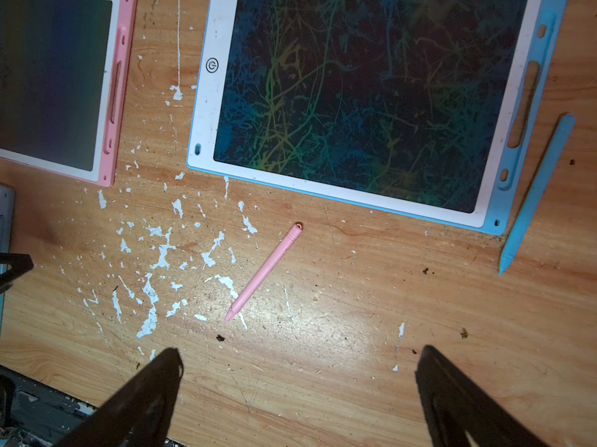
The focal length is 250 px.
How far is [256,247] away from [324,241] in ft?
0.215

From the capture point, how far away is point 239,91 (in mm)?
234

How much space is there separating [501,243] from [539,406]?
122 millimetres

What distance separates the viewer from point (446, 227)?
20.6cm

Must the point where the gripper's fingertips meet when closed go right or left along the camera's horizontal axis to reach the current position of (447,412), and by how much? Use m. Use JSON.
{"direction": "right", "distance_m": 0.047}

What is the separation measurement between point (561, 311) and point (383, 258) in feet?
0.440

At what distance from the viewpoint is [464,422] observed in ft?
0.233

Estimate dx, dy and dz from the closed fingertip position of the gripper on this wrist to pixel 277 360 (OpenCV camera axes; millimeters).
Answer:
(-22, 74, 148)

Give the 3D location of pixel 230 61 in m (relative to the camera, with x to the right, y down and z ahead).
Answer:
(-0.064, -0.143, 0.235)

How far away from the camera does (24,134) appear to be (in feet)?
0.973

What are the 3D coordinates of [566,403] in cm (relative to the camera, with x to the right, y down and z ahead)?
(20.6, 12.9, 19.3)

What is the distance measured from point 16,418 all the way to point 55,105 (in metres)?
0.376

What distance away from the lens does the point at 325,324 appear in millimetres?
232

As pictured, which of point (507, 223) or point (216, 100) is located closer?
point (507, 223)

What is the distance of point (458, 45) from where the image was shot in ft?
0.632

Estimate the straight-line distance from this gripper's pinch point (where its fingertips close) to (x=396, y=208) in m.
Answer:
0.152

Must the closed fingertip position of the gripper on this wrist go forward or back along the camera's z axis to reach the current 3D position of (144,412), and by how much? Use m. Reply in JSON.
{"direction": "back", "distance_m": 0.020}

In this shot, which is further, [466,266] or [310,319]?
[310,319]

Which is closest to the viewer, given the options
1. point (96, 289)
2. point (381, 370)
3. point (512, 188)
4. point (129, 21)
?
point (512, 188)

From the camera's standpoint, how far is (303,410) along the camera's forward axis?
241 mm

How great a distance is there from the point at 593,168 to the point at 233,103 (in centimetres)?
29.0

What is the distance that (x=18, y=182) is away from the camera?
307 mm

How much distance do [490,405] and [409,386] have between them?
18.0 centimetres

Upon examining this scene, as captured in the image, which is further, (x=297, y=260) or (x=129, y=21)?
(x=129, y=21)

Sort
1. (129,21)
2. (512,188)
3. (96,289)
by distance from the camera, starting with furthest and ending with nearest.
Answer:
1. (96,289)
2. (129,21)
3. (512,188)

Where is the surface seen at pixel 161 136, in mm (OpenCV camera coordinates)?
(-141, -84, 259)

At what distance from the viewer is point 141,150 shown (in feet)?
0.871
